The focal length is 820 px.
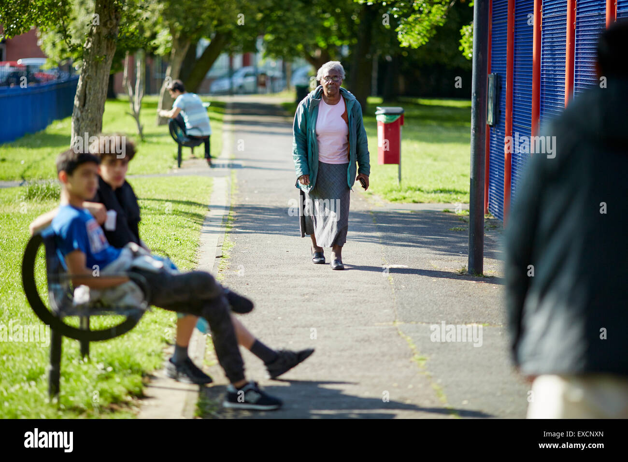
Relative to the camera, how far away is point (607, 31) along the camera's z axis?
91.4 inches

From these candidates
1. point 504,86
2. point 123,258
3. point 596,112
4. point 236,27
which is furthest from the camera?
point 236,27

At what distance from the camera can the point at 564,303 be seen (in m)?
2.28

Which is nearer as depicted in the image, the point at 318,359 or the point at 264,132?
the point at 318,359

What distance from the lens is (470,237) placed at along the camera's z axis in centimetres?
741

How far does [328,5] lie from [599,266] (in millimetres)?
32271

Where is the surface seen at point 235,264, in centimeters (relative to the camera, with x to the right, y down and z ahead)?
(-75, 32, 786)

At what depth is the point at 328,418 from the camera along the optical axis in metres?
4.18

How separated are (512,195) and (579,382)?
302 inches

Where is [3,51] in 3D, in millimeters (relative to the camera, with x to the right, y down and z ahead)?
(-19281, -11101, 51125)

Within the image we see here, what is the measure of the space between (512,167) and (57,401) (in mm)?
6943

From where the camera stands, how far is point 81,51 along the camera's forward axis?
45.8 ft

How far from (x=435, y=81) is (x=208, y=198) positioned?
43189 millimetres

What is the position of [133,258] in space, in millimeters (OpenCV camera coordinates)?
(-961, 145, 4391)

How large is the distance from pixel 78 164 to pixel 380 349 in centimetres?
229

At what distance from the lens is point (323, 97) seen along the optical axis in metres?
7.62

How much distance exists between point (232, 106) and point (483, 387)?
3701 centimetres

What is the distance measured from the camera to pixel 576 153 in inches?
88.4

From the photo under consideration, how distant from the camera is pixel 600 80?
2.59 meters

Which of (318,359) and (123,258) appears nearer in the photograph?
(123,258)

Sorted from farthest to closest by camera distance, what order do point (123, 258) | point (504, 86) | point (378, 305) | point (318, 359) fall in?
point (504, 86)
point (378, 305)
point (318, 359)
point (123, 258)

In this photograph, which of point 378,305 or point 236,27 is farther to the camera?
point 236,27

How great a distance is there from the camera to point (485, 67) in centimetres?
718
